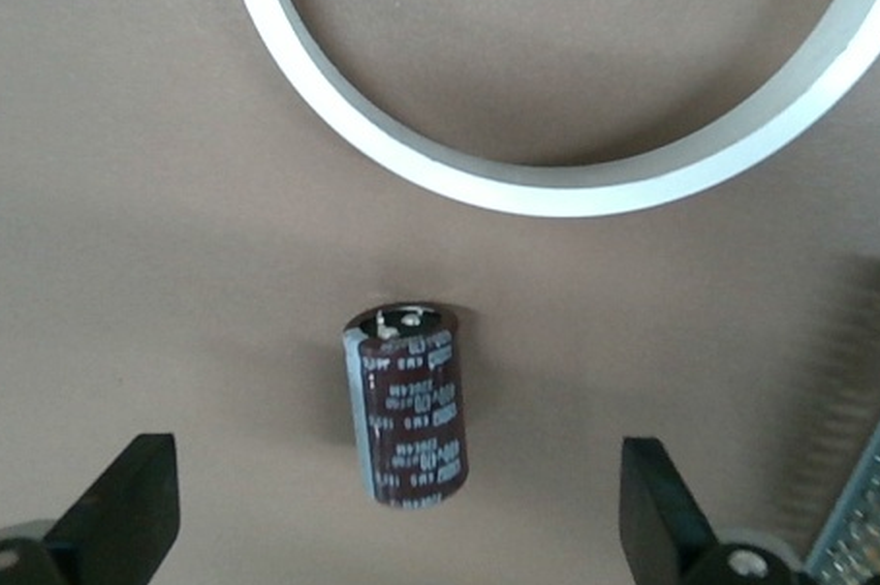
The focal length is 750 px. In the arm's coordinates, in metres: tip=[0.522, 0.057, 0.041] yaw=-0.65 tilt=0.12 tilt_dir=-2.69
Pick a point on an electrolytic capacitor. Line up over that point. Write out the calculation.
Electrolytic capacitor: pixel (408, 405)
Where the gripper would land: (410, 422)
Error right in the picture ≈ 0.001 m
Error up in the picture ≈ 0.004 m
Picture right, in the arm's axes = (cos(yaw), sin(yaw)) = (cos(-0.65), sin(-0.65)) = (0.796, -0.605)
Picture up, in the arm's axes = (-sin(yaw), cos(yaw)) = (0.605, 0.796)
Move = error right * picture right + error up * picture up = 0.001 * (0.796, -0.605) + 0.004 * (0.605, 0.796) = (0.003, 0.003) m
Target = tip + move = (0.522, 0.057) + (0.003, 0.003) = (0.525, 0.060) m
Distance to move = sqrt(0.003^2 + 0.003^2) = 0.004 m
Already lined up (within 0.02 m)? 0.004 < 0.02, so yes
